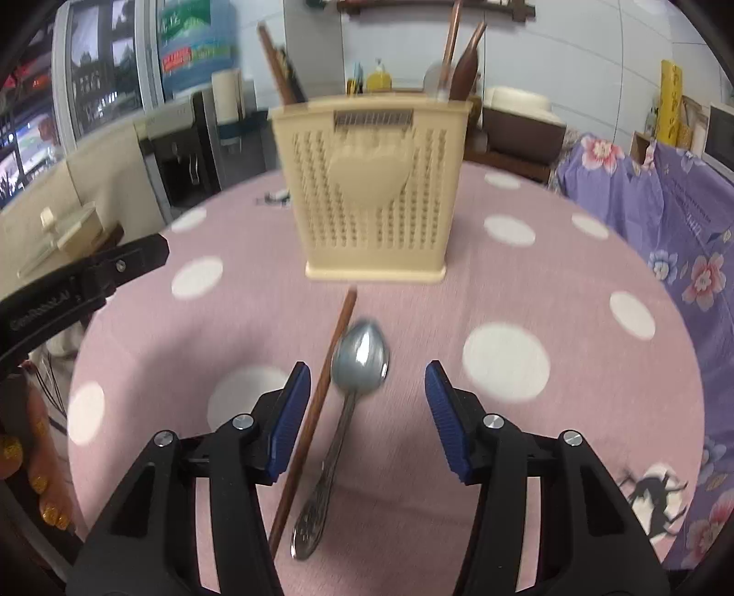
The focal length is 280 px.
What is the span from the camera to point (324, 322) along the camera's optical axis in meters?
0.224

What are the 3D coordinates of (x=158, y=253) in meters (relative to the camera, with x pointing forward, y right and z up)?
(0.117, -0.110, 0.022)

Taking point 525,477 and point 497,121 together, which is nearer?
point 525,477

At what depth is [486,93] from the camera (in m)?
0.530

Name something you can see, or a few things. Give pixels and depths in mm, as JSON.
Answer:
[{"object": "polka-dot table", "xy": [505, 275], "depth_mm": 257}, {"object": "metal spoon", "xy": [349, 408], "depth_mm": 167}, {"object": "cream utensil holder", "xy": [372, 188], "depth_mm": 197}, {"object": "brown chopstick", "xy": [317, 413], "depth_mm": 165}]

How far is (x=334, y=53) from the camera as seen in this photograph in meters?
0.828

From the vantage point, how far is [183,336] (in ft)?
0.710

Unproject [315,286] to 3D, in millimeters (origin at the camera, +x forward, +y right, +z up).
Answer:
(256, -48, 8)

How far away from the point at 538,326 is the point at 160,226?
3.985 feet

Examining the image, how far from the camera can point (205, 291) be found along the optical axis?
259 mm

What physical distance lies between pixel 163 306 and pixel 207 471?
0.256 meters

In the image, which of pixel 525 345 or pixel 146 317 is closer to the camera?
pixel 525 345

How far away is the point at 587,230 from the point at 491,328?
29.5cm

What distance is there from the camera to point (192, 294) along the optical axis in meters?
0.258

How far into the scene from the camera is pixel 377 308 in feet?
0.764

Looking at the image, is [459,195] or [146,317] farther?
[459,195]

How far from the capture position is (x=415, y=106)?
0.150 m

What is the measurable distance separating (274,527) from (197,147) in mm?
925
